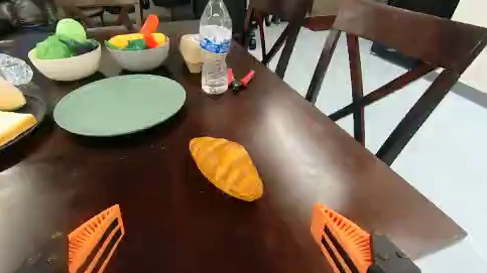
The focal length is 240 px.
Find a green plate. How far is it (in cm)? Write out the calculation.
Pixel: (121, 105)
Edge pixels: (55, 119), (184, 91)
Span in the image = √((184 - 55)² + (119 - 91)²) = 132 px
Physical span ≈ 25.2 cm
Depth = focal length × physical span / span in the image = 240 × 25.2 / 132 = 45.8 cm
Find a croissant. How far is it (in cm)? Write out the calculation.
Pixel: (224, 162)
Edge pixels: (209, 179), (247, 154)
Span in the image = √((247 - 209)² + (179 - 154)²) = 45 px
Physical span ≈ 6.1 cm
Depth = focal length × physical span / span in the image = 240 × 6.1 / 45 = 32.5 cm
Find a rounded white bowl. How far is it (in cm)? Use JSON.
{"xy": [81, 66], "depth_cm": 58.1}
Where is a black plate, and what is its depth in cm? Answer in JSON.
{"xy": [36, 107], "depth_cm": 49.3}
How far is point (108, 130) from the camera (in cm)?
42.7
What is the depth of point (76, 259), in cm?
12.3
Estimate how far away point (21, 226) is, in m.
0.285
